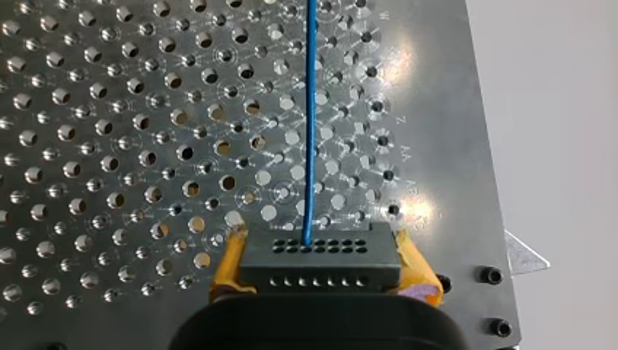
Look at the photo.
How far is pixel 159,213 from me, looking through this camera in cm? Return JSON.
Answer:
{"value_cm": 24.0}
How far back from the lens is pixel 353,127 in cm? Return JSON.
Answer:
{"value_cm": 25.0}
How far do you reckon pixel 159,213 is from pixel 373,24 in cm? Return JSON.
Answer:
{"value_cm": 16.1}
How far back from the lens is pixel 436,159 in cm? Return JSON.
Answer:
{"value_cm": 25.3}
I'd like the distance from the camera to pixel 452,127. Measure in cm. Return JSON.
Answer:
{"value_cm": 25.5}
What's the range from the camera to pixel 373,24 in cm? Return JSON.
Answer:
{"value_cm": 25.2}
What's the camera's distance to pixel 455,185 in cm? Return JSON.
Answer:
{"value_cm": 25.4}
How far does pixel 497,191 lie from the point of view of this shot in cm? Return JSON.
Answer:
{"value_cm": 25.6}
